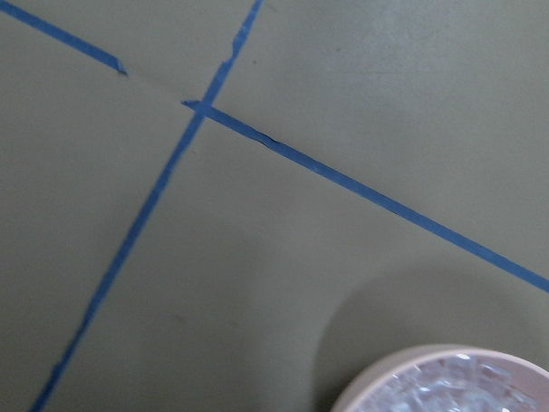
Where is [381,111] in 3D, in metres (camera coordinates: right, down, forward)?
(0.095, -0.084, 0.368)

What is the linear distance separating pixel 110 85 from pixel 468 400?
0.386 meters

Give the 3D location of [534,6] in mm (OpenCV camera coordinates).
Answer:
(234, -179, 371)

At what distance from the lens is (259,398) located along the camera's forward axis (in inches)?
14.35

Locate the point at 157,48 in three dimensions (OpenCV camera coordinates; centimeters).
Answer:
(-10.3, -13.8, 36.6)

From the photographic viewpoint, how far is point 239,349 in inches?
14.37

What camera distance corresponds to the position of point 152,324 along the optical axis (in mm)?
364

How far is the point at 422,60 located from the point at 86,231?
331 mm

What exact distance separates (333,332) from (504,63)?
11.12 inches

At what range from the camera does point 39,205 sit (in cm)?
36.3

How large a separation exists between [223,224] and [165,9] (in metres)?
0.195

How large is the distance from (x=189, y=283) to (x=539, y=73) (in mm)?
361

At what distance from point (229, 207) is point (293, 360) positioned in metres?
0.144

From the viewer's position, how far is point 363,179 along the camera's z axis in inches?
14.48

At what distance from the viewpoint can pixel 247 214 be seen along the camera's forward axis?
366mm

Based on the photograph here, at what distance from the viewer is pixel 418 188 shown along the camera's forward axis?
369 millimetres

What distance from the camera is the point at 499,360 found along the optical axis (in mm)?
279

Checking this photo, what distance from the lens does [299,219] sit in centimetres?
36.7
